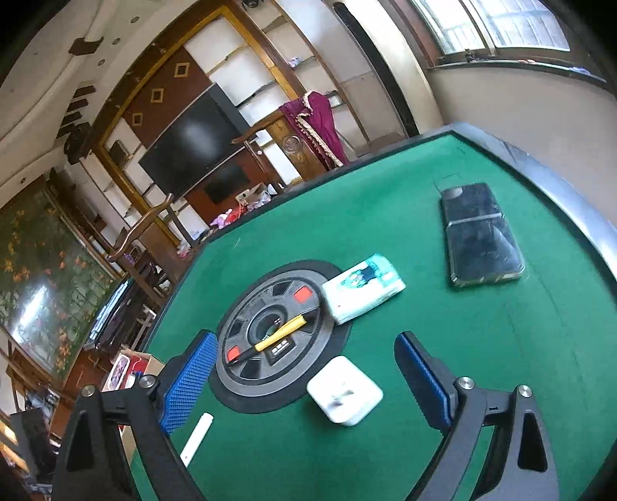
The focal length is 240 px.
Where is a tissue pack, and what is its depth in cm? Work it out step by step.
Position in the image: (362, 287)
Opposite edges: (327, 307), (395, 269)
Apparent span = sqrt((395 - 327)^2 + (307 - 269)^2) = 78 px
Real span: about 8.3 cm
Depth = focal length * real span / apparent span = 240 * 8.3 / 78 = 25.5 cm
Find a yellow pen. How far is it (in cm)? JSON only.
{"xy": [277, 337], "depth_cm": 27.7}
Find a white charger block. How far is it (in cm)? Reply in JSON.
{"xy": [345, 389], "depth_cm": 16.6}
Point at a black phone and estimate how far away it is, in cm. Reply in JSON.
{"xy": [478, 239], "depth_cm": 20.8}
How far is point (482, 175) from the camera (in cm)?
27.6
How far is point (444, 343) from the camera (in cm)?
17.0
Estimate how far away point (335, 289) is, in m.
0.26
